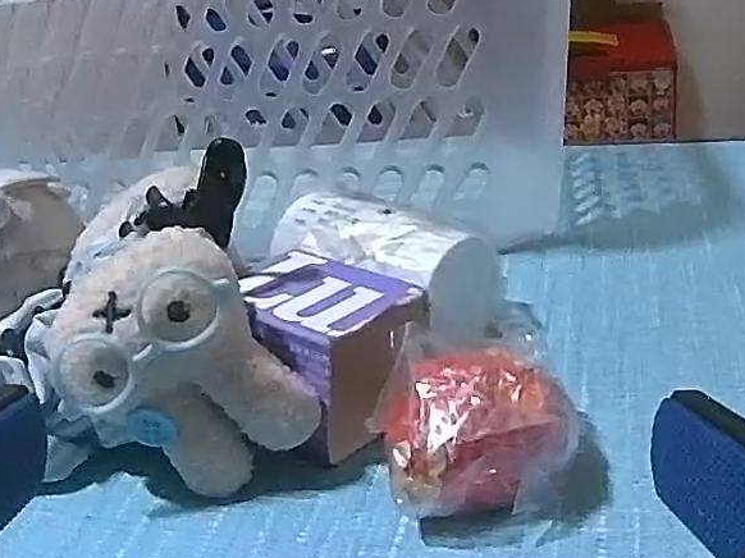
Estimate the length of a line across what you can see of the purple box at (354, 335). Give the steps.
Real size ≈ 3.8 cm
Edge pixels: (293, 368), (425, 299)
Apparent size = √((425 - 293)² + (368 - 299)²) = 149 px
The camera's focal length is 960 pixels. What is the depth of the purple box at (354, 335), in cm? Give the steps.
Distance = focal length · real size / apparent size = 960 · 3.8 / 149 = 24.5 cm
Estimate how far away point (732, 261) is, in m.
0.317
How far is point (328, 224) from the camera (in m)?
0.288
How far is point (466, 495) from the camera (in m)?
0.195
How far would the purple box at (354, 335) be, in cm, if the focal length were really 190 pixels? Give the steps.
Distance = focal length · real size / apparent size = 190 · 3.8 / 149 = 4.8 cm
